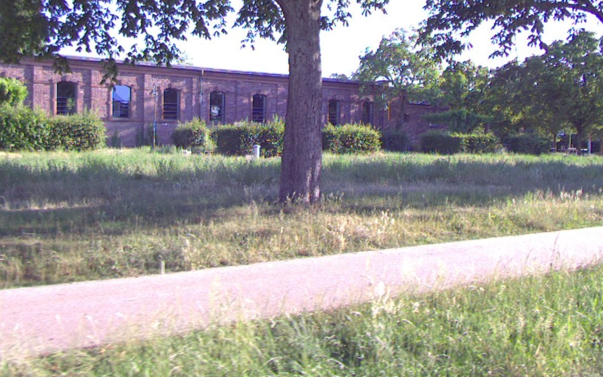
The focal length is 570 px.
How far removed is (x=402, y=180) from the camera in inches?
634

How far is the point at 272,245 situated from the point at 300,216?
4.77 feet

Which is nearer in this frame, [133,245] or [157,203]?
[133,245]

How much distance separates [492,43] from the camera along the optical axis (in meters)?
14.7

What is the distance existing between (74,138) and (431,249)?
25925 mm

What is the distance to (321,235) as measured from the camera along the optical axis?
7.84 metres

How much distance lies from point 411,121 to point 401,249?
186ft

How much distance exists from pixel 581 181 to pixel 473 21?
506 cm

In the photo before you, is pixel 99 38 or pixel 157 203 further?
pixel 99 38

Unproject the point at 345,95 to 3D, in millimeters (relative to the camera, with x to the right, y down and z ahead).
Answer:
(4388, -8993, 57176)

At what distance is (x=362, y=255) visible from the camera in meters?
7.19

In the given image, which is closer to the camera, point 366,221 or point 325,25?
point 366,221

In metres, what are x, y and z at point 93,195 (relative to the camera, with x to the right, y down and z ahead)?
(-3.87, 0.13, 10.44)

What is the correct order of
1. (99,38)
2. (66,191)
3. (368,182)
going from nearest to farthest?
(66,191)
(99,38)
(368,182)

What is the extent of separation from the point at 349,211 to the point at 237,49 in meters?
6.15

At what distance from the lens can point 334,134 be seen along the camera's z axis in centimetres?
3872

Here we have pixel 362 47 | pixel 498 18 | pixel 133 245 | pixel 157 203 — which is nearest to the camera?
pixel 133 245

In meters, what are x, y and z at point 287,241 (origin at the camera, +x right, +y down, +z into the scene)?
(-0.19, 0.66, 7.56)

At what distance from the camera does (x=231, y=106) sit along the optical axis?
50311mm

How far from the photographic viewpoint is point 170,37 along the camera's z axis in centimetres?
961

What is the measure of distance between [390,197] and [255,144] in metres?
24.9

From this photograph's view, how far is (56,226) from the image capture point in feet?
23.9

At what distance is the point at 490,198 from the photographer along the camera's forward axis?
453 inches
